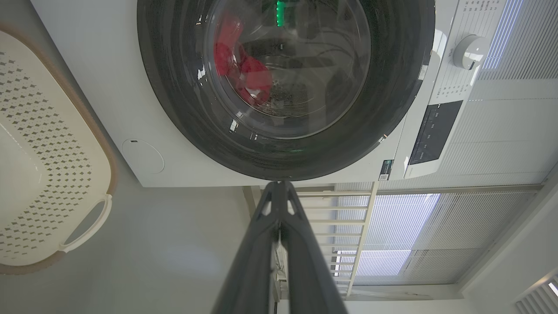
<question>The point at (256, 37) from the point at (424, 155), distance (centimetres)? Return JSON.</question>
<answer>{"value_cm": 46.4}</answer>
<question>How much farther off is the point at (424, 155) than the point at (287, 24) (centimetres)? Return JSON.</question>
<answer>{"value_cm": 7.4}</answer>
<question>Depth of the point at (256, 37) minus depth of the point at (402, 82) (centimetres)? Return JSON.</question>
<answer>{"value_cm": 9.5}</answer>
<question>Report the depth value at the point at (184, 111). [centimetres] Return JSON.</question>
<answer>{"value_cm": 39.9}</answer>
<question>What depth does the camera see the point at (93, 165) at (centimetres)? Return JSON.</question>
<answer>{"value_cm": 36.5}</answer>
